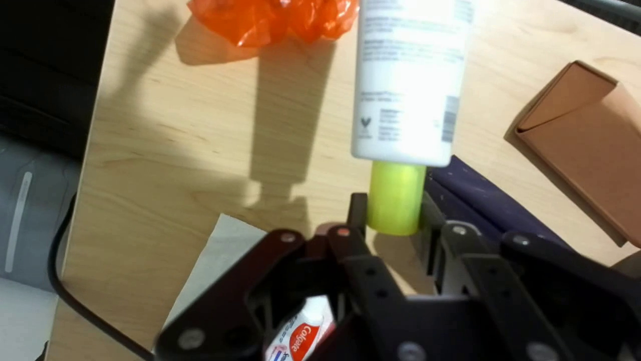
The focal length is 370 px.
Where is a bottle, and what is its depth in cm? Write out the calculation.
Location: (408, 106)
Edge pixels: (354, 113), (455, 118)
Span in pixels = sqrt((455 - 354)^2 + (118 - 113)^2) = 101 px
Actual span: about 4.0 cm
Distance from the camera = focal length * actual span / span in pixels = 370 * 4.0 / 101 = 14.7 cm
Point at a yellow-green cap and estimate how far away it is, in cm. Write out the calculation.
Location: (395, 197)
Edge pixels: (390, 234), (399, 164)
Span in pixels = sqrt((399 - 390)^2 + (234 - 164)^2) = 71 px
Actual span: about 3.0 cm
Distance from the camera = focal length * actual span / span in pixels = 370 * 3.0 / 71 = 15.6 cm
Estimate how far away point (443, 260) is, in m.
0.135
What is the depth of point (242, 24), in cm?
23.3
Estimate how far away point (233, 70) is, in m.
0.267
